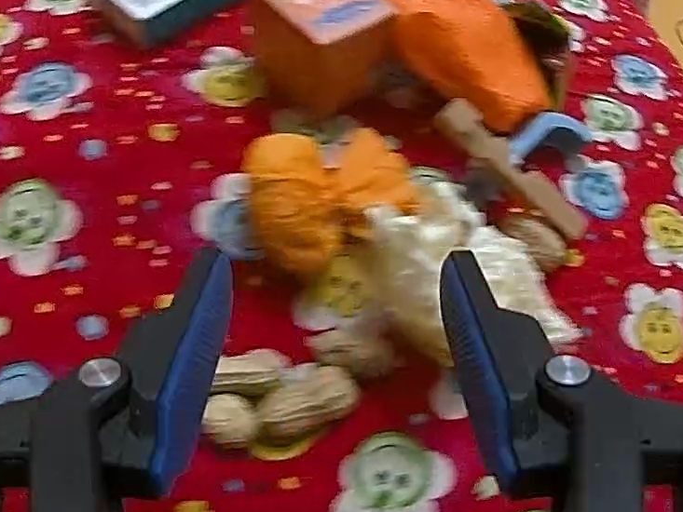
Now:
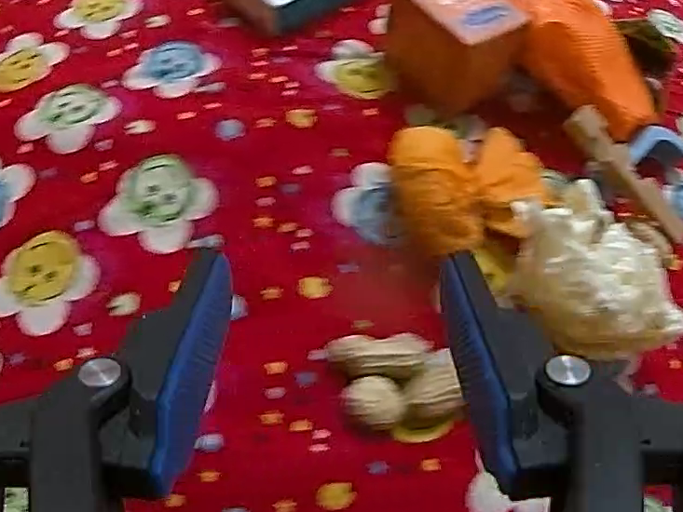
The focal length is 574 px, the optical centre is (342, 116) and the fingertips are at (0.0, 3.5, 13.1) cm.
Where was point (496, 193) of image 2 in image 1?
[355, 199]
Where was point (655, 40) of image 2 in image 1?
[547, 21]
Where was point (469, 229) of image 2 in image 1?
[322, 239]
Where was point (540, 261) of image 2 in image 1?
[391, 273]
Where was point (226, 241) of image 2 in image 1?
[89, 261]
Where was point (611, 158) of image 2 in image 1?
[488, 154]
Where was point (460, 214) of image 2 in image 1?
[310, 224]
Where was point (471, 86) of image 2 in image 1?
[337, 86]
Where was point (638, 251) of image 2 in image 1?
[512, 255]
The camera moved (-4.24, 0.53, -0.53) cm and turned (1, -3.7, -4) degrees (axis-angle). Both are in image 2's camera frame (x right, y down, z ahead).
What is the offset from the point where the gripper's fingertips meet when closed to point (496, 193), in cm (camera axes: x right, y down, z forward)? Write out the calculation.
In image 1: (355, 199)
Lens distortion: small
With the camera's turn undone = (355, 199) rotated by (-1, 3.7, 4) degrees = (386, 212)
Shift in x = 386 − 496 = -110 px
Pixels from centre = 386 − 342 = 44 px
Depth = (focal length × move right − pixels from centre × move ahead) ÷ shift = (574 × (-4.24) − 44 × (-0.53)) ÷ (-110) = (-2433.76 − (-23.32)) ÷ (-110) = -2410.44 ÷ (-110) = 21.9 cm
Right of the camera = (x − centre x) × depth ÷ focal length = (496 − 342) × 21.9 ÷ 574 = 5.9 cm
Down from the camera = (y − centre y) × depth ÷ focal length = (193 − 116) × 21.9 ÷ 574 = 2.9 cm
From the fingertips = (right, down, depth) − fingertips = (5.9, 2.9, 21.9) − (0.0, 3.5, 13.1) = (5.9, -0.6, 8.8) cm
Between the fingers? no
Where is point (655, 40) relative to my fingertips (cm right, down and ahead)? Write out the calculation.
In image 1: (547, 21)
Lens distortion: too large to triangulate
Depth by eye ≈ 26.2 cm
Right of the camera ≈ 16.1 cm
Down from the camera ≈ -3.9 cm
From the fingertips = (right, down, depth) − fingertips = (16.1, -3.9, 26.2) − (0.0, 3.5, 13.1) = (16.1, -7.4, 13.1) cm
Between the fingers? no
